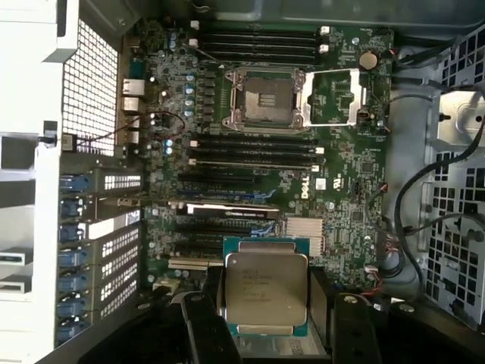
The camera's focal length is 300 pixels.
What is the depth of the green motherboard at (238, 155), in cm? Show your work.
Actual size: about 29.1 cm
Opposite edges: (140, 153), (384, 160)
Apparent size = sqrt((384 - 140)^2 + (160 - 153)^2) = 244 px
Distance = focal length * actual size / apparent size = 300 * 29.1 / 244 = 35.8 cm
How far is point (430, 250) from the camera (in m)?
0.360
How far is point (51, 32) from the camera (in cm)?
22.1
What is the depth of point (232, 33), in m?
0.350
